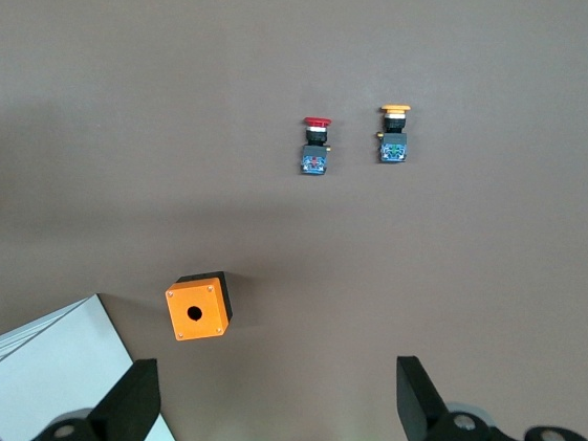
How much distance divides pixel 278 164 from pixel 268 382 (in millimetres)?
356

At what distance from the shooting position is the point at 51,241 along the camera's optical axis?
64.2 centimetres

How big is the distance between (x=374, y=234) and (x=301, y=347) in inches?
8.56

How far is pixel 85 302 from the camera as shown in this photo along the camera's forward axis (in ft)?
2.015

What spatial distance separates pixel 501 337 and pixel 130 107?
2.176ft

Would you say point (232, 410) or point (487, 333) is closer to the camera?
point (487, 333)

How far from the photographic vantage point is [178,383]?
678mm

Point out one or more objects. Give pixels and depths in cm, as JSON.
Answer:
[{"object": "cabinet", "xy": [41, 369], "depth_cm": 48.8}]

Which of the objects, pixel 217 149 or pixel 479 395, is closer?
pixel 217 149

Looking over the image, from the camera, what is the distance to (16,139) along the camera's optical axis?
61.3 cm

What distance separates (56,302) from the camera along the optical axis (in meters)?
0.661

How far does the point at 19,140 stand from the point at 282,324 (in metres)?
0.487

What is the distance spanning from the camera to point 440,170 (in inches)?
22.85

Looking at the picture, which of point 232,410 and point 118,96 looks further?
point 232,410

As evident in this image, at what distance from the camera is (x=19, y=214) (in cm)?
63.6

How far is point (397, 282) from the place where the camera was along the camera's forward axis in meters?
0.618

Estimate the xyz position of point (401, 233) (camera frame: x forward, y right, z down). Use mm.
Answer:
(602, 161, 19)

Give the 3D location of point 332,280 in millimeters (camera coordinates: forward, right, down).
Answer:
(625, 60, 92)
